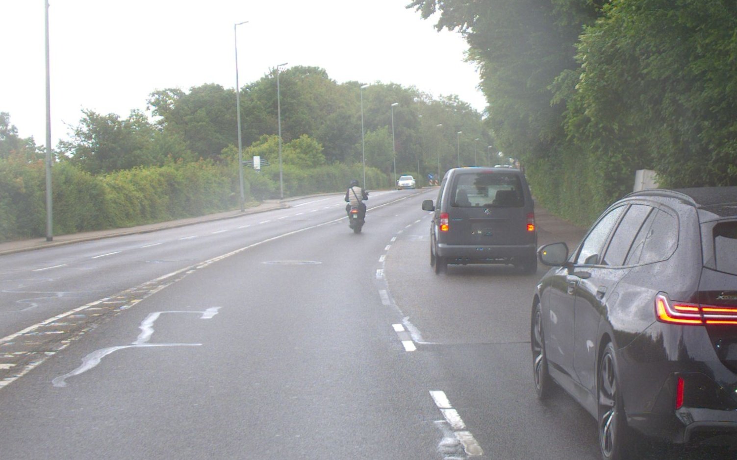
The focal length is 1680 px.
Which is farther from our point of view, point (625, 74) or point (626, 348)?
point (625, 74)

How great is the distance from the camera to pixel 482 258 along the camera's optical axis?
1109 inches

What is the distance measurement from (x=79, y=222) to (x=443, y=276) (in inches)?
1284

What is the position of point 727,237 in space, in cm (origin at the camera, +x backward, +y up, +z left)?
(-751, -3, -161)

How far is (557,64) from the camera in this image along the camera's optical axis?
152 ft

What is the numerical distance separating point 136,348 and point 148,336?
3.51 ft

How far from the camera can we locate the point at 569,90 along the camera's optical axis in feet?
158

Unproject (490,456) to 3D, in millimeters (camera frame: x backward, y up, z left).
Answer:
(-9269, -1241, -669)

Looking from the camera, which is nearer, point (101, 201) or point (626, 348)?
point (626, 348)

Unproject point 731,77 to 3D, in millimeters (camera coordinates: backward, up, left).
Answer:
(-25173, 2284, -5462)

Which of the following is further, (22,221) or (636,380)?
(22,221)

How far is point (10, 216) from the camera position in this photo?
164 feet

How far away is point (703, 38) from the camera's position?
25686mm

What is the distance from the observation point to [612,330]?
770 cm

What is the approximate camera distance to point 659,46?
28627mm

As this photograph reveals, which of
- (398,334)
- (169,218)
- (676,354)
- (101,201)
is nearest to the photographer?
(676,354)

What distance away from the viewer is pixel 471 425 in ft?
34.2

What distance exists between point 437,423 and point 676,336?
344 cm

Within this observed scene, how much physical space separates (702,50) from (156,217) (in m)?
43.7

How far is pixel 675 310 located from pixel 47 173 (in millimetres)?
48639

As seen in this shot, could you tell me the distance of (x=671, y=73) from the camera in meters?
28.3

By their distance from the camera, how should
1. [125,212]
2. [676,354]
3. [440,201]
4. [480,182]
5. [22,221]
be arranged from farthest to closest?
[125,212] → [22,221] → [440,201] → [480,182] → [676,354]

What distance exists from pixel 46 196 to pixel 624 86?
2788 centimetres
